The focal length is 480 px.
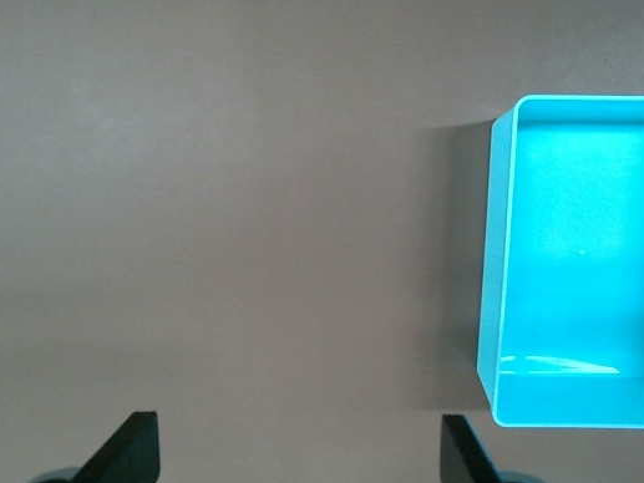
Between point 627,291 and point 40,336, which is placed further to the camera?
point 40,336

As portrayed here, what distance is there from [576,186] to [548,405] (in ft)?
0.803

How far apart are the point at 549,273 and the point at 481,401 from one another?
0.174 meters

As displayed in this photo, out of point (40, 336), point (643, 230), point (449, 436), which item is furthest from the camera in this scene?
point (40, 336)

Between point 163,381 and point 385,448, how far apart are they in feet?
0.937

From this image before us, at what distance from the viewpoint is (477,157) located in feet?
1.768

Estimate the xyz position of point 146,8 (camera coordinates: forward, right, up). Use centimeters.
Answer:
(53.8, -19.4, 25.8)

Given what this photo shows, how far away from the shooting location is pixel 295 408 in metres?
0.589

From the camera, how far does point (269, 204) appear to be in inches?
21.97

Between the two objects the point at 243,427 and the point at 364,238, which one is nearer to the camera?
the point at 364,238

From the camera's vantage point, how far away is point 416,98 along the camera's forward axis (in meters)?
0.534

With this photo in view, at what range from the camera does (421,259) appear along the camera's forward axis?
55.7cm

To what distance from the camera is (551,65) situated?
1.712 feet

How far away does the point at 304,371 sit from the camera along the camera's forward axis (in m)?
0.582

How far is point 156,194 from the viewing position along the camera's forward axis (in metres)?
0.564

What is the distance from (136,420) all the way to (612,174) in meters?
0.563

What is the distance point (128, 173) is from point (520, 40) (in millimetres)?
463

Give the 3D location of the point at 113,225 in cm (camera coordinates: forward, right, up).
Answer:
(57.1, -24.4, 1.8)

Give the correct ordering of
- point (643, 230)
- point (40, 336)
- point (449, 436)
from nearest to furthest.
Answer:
point (449, 436), point (643, 230), point (40, 336)

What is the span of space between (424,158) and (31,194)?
458 mm

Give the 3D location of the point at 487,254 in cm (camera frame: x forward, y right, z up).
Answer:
(53.3, 18.5, -1.5)

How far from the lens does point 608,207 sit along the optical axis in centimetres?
53.8
